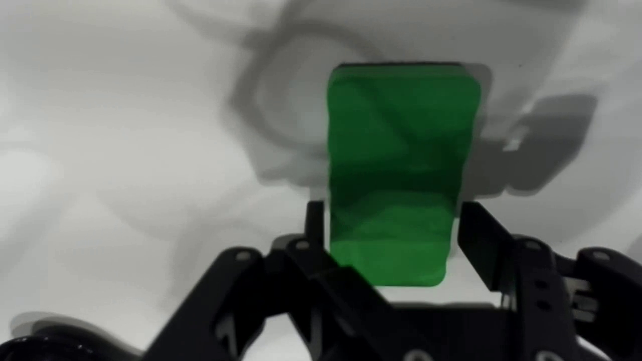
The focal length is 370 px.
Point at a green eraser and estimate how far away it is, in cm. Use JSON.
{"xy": [402, 106], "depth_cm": 13.3}
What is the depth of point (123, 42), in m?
0.15
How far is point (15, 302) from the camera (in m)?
0.23
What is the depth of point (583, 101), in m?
0.15
